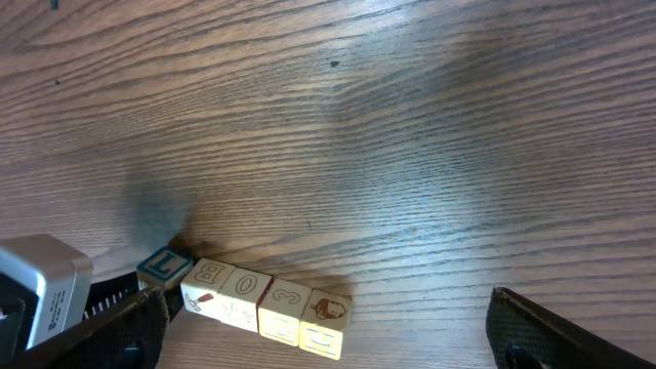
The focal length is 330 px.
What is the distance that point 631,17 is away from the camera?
0.130m

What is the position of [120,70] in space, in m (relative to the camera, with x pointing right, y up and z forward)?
(-0.130, 0.072, 0.209)

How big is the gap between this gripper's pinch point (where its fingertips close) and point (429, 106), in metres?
0.115

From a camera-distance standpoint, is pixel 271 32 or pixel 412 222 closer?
pixel 271 32

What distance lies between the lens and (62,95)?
0.232m

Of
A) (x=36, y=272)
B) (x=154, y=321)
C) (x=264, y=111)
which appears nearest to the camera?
(x=154, y=321)

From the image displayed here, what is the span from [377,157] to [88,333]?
150mm

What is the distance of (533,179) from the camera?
0.551ft

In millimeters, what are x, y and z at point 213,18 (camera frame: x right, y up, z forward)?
(-60, 88, 178)

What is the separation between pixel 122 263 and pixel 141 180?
0.108 m

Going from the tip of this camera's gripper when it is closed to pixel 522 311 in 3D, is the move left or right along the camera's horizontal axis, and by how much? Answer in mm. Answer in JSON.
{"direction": "right", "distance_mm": 47}

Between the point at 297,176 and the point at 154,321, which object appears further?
the point at 297,176

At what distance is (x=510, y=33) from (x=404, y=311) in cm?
18.1

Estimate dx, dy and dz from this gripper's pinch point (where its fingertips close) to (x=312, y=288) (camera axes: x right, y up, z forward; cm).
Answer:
(-0.9, -4.4, 15.2)

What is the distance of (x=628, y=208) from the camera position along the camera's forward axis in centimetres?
16.1

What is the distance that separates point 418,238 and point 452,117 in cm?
7.7

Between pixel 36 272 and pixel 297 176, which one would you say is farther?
pixel 297 176

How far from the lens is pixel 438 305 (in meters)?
0.222

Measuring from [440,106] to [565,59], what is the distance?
0.176 feet

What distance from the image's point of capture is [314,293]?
0.800 feet

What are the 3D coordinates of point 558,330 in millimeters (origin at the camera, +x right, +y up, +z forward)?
(48, -30, 67)

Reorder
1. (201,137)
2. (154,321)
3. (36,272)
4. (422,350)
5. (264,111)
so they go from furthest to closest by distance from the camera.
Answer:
(422,350) → (201,137) → (264,111) → (36,272) → (154,321)

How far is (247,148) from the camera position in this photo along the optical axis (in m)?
0.208

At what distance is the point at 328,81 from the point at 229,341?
264 mm

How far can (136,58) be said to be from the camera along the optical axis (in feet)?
0.662

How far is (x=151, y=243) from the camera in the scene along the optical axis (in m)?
0.280

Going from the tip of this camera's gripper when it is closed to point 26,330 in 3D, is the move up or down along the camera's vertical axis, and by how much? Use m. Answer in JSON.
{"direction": "down", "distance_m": 0.033}
